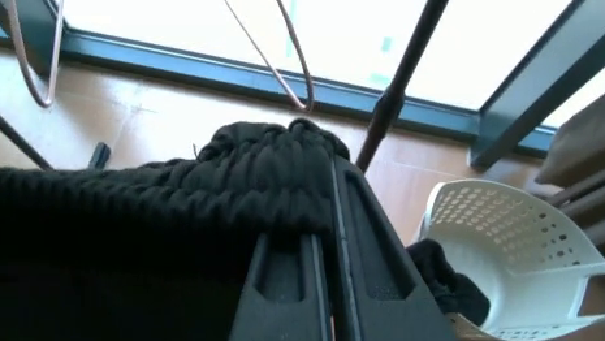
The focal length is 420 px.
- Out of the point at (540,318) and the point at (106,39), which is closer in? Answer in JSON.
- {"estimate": "point at (540,318)"}
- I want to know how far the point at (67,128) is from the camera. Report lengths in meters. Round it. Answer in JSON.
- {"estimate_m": 1.4}
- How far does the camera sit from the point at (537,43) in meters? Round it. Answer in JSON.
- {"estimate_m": 1.2}
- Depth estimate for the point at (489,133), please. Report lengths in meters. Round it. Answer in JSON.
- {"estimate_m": 1.4}
